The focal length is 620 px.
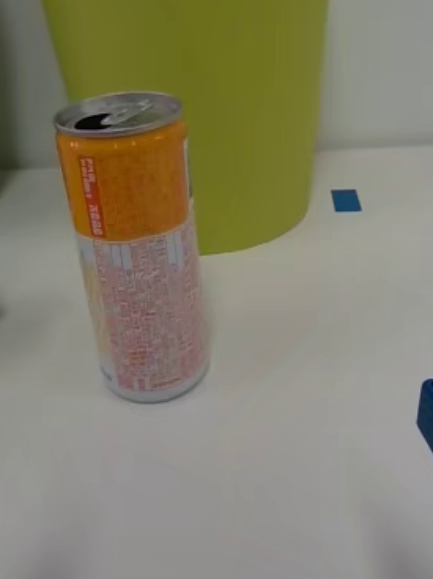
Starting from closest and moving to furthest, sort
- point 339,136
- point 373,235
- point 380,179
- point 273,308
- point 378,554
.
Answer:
1. point 378,554
2. point 273,308
3. point 373,235
4. point 380,179
5. point 339,136

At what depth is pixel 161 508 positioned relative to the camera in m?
0.245

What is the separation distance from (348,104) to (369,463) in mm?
358

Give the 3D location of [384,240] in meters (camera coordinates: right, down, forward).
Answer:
(0.109, -0.033, 0.404)

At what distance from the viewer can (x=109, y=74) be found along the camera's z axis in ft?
1.111

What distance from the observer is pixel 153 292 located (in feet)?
0.842

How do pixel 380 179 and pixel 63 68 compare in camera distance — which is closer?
pixel 63 68

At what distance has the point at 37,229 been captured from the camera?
453 millimetres

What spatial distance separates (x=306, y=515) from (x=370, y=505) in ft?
0.080

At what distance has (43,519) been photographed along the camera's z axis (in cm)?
24.3

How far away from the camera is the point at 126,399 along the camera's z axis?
0.296m

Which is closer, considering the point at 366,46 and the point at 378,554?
the point at 378,554

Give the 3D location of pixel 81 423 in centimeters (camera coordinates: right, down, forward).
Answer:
(-6.2, 6.0, 28.5)

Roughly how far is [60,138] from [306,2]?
187mm

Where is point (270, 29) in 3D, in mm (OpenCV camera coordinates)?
(30, -144, 329)

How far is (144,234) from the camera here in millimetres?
241

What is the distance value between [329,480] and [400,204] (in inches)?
10.01

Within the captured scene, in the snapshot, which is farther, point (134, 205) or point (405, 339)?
point (405, 339)

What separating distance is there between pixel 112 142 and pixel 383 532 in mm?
170

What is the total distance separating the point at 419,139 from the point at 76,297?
1.128 feet

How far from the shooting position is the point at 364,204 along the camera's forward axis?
45.1 cm

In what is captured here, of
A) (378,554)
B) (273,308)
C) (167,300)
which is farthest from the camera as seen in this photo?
(273,308)

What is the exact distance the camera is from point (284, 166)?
38.9 cm
